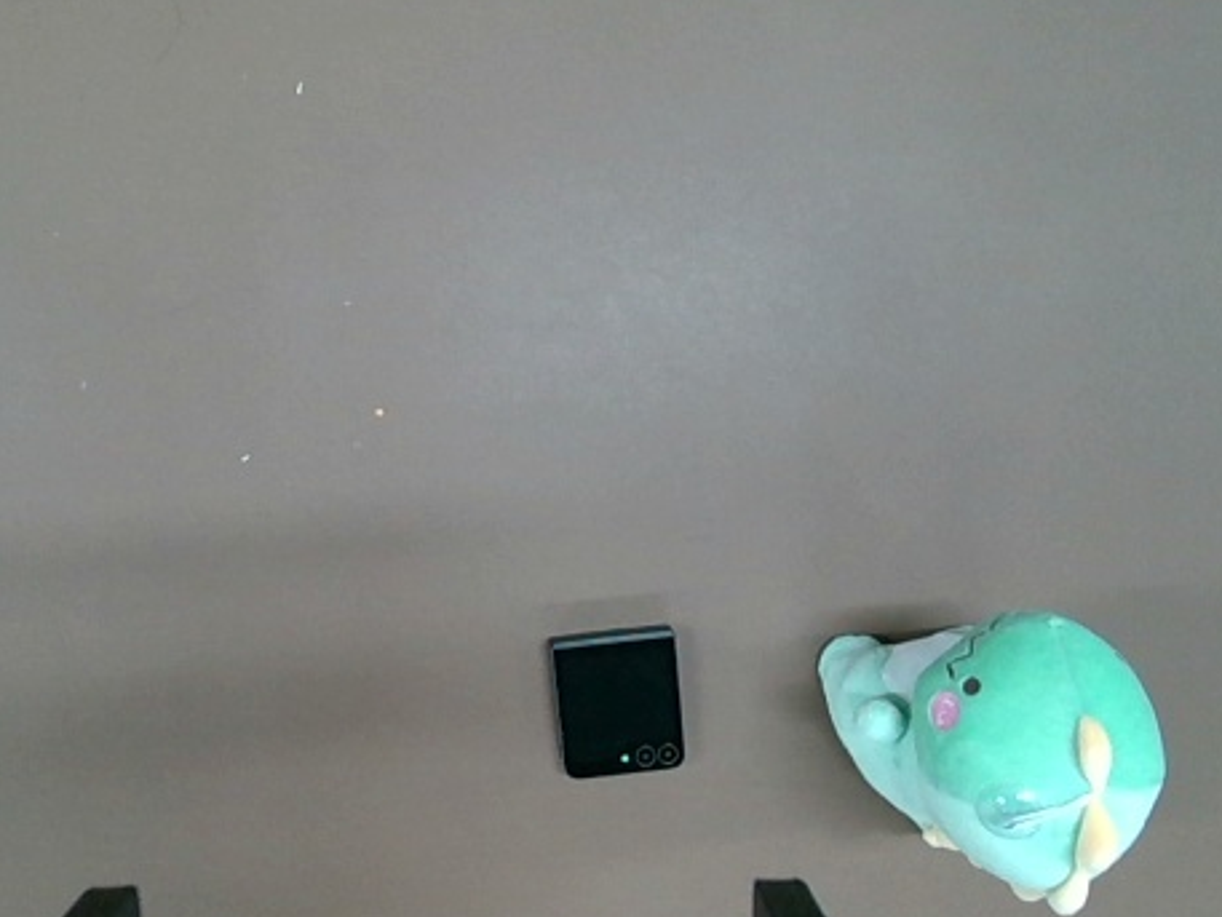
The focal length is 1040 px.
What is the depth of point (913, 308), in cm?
58.2
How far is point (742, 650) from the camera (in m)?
0.606
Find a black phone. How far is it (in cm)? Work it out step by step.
Position in the image: (613, 680)
Edge pixels: (611, 633), (626, 773)
Size in the image = √((626 - 611)² + (773 - 633)²) = 141 px
Actual size ≈ 8.5 cm
Depth = focal length × actual size / size in the image = 1040 × 8.5 / 141 = 62.7 cm
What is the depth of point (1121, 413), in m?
0.591
